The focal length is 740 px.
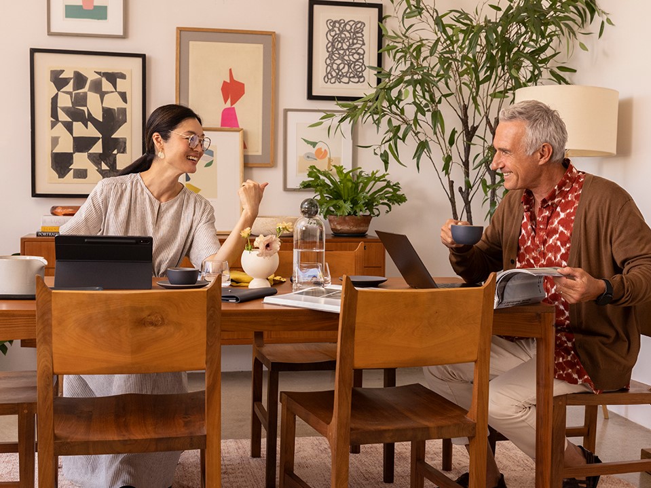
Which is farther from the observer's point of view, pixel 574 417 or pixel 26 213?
pixel 26 213

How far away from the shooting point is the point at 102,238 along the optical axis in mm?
1944

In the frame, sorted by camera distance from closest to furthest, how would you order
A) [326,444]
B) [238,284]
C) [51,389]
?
[51,389] < [238,284] < [326,444]

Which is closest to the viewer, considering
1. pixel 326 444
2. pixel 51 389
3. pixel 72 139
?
pixel 51 389

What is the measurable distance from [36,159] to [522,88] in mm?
2773

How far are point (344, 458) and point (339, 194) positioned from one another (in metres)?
2.71

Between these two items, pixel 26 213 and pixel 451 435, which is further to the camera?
pixel 26 213

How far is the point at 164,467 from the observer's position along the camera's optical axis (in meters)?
2.50

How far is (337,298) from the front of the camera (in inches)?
80.0

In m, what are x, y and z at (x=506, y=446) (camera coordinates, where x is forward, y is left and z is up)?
(3.18, -0.78, -0.88)

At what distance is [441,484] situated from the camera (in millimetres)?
2185

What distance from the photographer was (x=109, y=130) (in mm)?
4376

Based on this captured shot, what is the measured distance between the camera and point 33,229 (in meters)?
4.39

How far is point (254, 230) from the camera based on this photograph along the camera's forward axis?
166 inches

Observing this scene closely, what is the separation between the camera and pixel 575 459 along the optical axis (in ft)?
7.46

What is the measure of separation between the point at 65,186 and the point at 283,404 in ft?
9.07

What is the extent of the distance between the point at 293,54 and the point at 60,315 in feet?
10.8

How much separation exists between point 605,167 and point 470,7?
4.71 ft

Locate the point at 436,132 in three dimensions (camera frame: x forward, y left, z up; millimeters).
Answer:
(4574, -688, 696)

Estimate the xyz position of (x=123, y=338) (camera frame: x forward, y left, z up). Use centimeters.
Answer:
(163, 45, -21)

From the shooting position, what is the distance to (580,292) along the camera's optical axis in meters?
2.09

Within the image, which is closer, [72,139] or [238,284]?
[238,284]

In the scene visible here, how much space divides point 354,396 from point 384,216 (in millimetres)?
2708
